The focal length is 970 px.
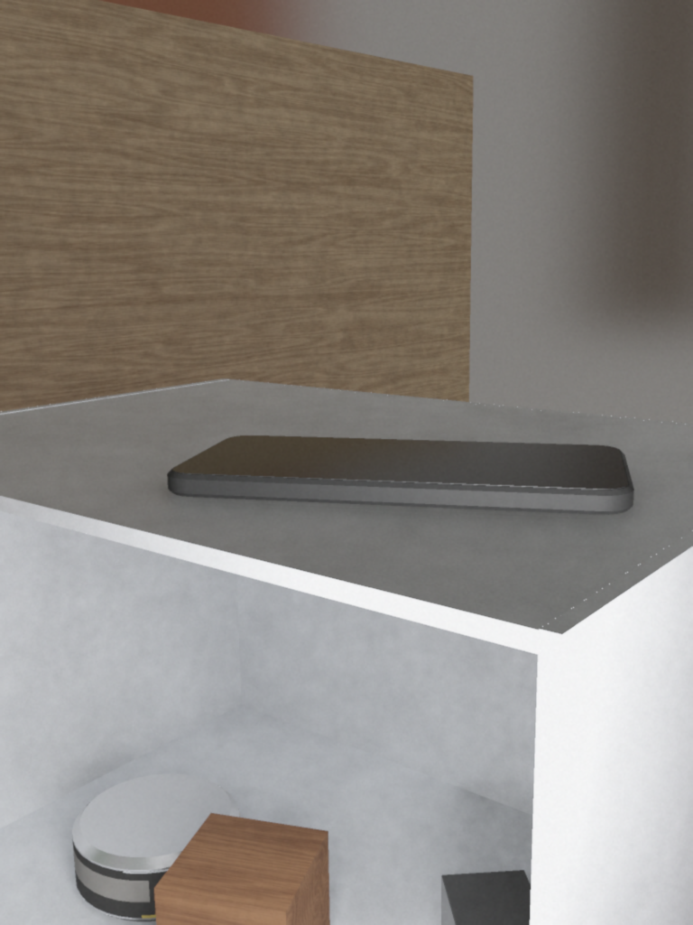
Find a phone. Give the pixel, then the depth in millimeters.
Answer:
(411, 473), 332 millimeters

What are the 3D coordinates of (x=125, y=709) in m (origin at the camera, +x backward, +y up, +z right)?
(-0.616, -0.156, -0.139)

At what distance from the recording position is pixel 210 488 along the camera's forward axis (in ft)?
1.095

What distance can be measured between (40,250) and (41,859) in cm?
346.9

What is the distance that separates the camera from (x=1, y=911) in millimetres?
483

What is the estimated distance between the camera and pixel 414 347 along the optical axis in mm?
5378

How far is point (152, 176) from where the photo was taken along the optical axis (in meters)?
4.003

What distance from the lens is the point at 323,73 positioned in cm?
461.5

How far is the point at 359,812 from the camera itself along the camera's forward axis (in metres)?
0.564

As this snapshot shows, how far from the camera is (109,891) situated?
46.9 centimetres

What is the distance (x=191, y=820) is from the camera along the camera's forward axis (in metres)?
0.496

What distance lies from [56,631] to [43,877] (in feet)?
0.433

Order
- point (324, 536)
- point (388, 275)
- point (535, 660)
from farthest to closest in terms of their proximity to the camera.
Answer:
point (388, 275) → point (535, 660) → point (324, 536)

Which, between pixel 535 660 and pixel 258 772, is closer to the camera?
pixel 535 660

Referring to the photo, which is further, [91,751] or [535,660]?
[91,751]

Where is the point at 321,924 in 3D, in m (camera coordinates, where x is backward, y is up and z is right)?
(-0.442, -0.209, -0.011)

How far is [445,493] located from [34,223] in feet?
12.025

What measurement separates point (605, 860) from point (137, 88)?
4085mm
